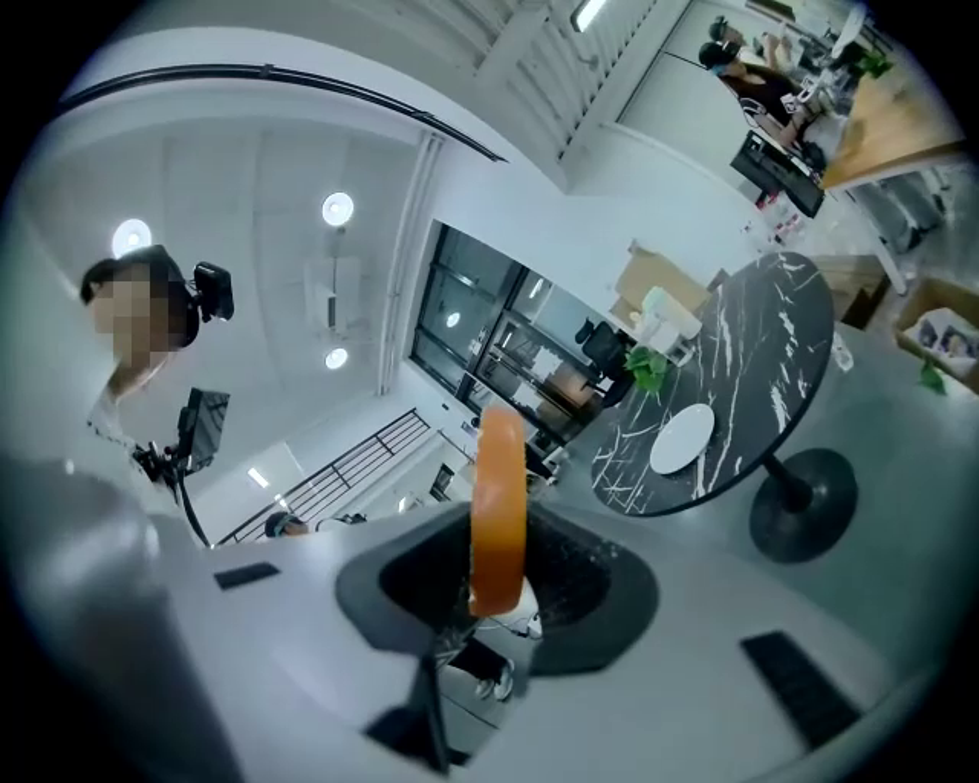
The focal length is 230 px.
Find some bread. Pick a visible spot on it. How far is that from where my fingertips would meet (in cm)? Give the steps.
Where the fingertips would meet: at (482, 498), depth ~ 10.7 cm
Bread: at (499, 496), depth ~ 9.0 cm
Ahead = object depth - fingertip depth = 9.0 - 10.7 = -1.7 cm
Right of the fingertips ~ 0.8 cm
Down from the fingertips ~ -0.9 cm
Total distance = sqrt(ahead**2 + right**2 + down**2) = sqrt((-1.7)**2 + 0.8**2 + (-0.9)**2) = 2.1 cm
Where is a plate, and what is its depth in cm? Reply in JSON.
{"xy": [683, 439], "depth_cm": 35.5}
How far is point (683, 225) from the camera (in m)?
2.029
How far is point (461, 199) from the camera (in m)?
3.269
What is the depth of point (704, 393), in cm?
38.1
